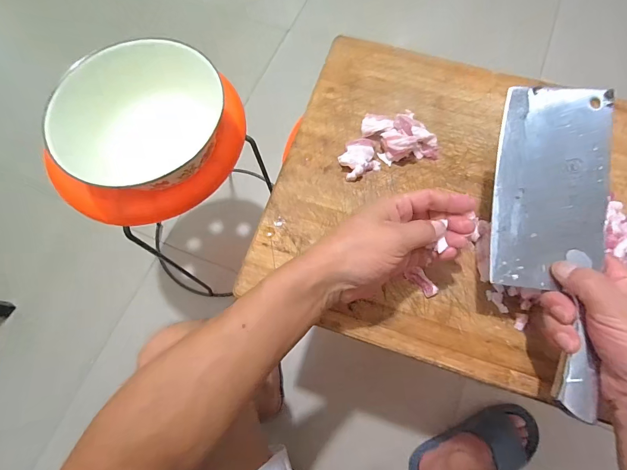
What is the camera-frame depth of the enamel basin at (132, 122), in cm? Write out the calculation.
Edges: (44, 113), (222, 113)
Real size parallel to the image plane: about 21.4 cm
Apparent size = 222 - 44 = 178 px
Focal length: about 340 px
Distance = focal length * real size / apparent size = 340 * 21.4 / 178 = 40.9 cm
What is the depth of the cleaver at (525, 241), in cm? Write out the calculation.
Edges: (584, 89), (567, 413)
Real size parallel to the image plane: about 28.3 cm
Apparent size = sqrt((584 - 567)^2 + (413 - 89)^2) = 324 px
Distance = focal length * real size / apparent size = 340 * 28.3 / 324 = 29.7 cm
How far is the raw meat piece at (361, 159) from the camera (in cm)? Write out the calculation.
Edges: (337, 160), (376, 144)
Real size parallel to the image plane: about 5.0 cm
Apparent size = sqrt((376 - 337)^2 + (160 - 144)^2) = 42 px
Distance = focal length * real size / apparent size = 340 * 5.0 / 42 = 40.5 cm
